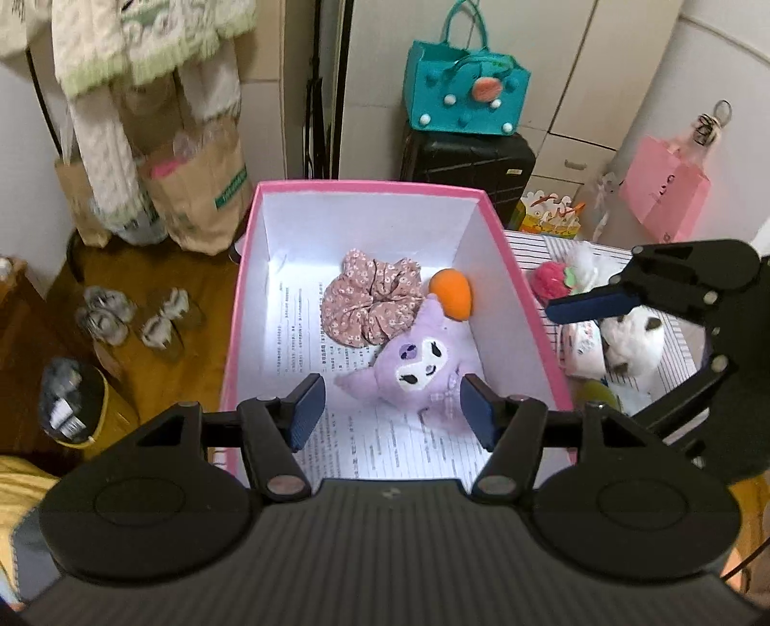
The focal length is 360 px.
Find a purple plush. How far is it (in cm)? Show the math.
Position in the image: (418, 370)
Endpoints: (388, 342), (466, 429)
Size in pixels = √((466 - 388)² + (429 - 342)²) = 117 px
Real size ≈ 9.7 cm
Distance from the camera = focal length · real size / size in pixels = 360 · 9.7 / 117 = 29.8 cm
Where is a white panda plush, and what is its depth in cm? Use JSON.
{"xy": [635, 337], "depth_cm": 31.3}
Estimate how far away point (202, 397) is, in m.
0.901
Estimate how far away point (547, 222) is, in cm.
122.4
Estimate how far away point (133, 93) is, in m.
0.782
